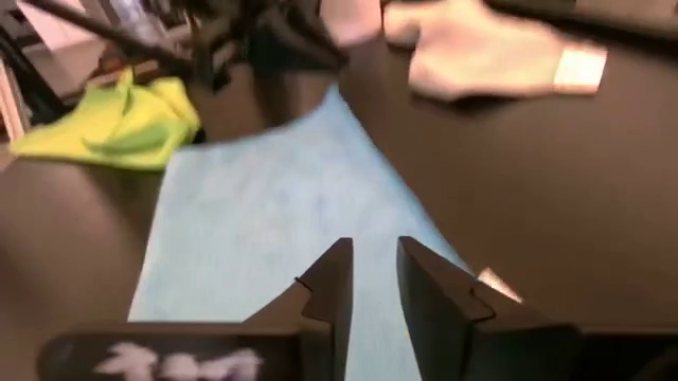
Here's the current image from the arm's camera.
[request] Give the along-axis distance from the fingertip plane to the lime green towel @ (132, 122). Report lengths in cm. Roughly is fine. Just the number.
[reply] 31
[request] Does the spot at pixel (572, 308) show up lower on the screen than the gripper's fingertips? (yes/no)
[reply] yes
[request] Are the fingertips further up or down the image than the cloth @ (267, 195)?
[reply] down
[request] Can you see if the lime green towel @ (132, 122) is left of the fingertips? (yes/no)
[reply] yes
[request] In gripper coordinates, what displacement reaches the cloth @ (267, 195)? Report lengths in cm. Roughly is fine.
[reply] left 7, down 5, forward 17
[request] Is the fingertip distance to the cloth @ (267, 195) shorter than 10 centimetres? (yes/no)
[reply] no
